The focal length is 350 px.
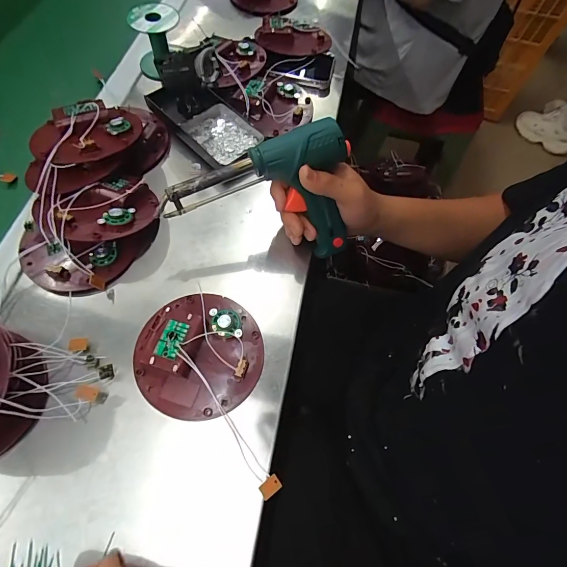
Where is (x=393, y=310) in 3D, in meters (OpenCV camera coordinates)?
(0.193, 0.047, 0.607)

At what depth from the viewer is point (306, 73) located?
0.531 meters

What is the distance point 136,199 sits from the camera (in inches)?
15.44

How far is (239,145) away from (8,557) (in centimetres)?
45.8

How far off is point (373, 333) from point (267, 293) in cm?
21.5

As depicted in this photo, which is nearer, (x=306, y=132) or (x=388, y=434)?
(x=306, y=132)

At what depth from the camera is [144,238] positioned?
38.5 centimetres

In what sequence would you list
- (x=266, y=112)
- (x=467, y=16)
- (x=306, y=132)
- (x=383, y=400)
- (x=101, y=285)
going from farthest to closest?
(x=467, y=16)
(x=266, y=112)
(x=383, y=400)
(x=101, y=285)
(x=306, y=132)

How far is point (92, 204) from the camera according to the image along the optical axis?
36.4 centimetres

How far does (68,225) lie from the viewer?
348 mm

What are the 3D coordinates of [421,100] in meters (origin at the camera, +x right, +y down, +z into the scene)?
(0.356, -0.473, 0.896)

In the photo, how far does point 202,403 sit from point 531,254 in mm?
293

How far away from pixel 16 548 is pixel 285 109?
0.554 meters

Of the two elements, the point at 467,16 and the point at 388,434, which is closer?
the point at 388,434

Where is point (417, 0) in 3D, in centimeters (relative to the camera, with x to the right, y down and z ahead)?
(24.9, -52.4, 64.4)

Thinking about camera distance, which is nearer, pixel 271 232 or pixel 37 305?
pixel 37 305

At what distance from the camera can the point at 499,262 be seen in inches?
11.10

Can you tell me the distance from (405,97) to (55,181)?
0.841 m

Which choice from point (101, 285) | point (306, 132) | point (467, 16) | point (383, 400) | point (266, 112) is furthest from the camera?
point (467, 16)

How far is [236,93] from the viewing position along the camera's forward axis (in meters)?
0.481

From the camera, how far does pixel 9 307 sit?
1.179 ft

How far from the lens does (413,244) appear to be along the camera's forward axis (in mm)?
428

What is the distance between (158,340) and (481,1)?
90.4 cm
